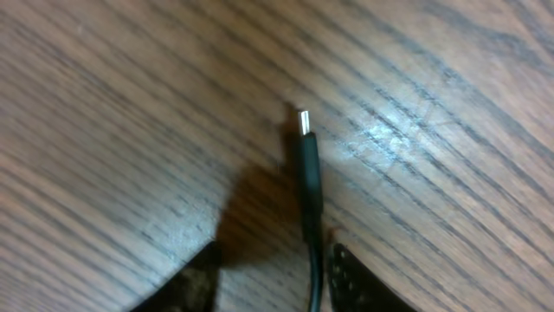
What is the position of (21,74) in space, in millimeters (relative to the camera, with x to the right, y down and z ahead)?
(-79, -25, 86)

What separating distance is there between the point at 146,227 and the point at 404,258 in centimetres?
9.0

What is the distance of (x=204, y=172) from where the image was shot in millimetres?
91

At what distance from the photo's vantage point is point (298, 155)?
88 millimetres

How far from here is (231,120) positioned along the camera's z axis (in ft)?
0.29

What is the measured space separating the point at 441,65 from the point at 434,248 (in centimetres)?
6.0

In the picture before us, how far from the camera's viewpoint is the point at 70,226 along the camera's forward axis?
0.10 metres

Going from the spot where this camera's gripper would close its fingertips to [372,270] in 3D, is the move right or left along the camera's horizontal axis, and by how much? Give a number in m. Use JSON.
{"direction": "right", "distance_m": 0.034}

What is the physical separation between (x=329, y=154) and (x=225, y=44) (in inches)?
1.79

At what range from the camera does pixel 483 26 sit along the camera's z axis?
0.08 metres

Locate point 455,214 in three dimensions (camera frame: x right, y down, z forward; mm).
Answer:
(59, 19, 92)

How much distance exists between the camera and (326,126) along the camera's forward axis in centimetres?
8.7

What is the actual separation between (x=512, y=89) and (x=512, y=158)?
0.02 meters

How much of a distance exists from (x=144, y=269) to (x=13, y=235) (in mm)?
48

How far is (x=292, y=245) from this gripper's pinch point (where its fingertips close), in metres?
0.007

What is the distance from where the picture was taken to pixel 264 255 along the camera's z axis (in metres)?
0.10

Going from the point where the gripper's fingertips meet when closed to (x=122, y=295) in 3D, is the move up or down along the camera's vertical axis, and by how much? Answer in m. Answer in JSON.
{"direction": "down", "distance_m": 0.018}

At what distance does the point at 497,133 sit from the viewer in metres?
0.09

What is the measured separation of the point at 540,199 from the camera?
0.09m

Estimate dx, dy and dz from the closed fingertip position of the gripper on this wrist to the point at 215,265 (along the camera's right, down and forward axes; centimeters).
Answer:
(-1.8, -0.1, -1.2)

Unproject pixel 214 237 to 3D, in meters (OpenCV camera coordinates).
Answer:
(-0.022, 0.028, 0.097)

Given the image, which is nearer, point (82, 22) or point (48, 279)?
point (82, 22)

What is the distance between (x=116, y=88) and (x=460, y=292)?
13.5cm
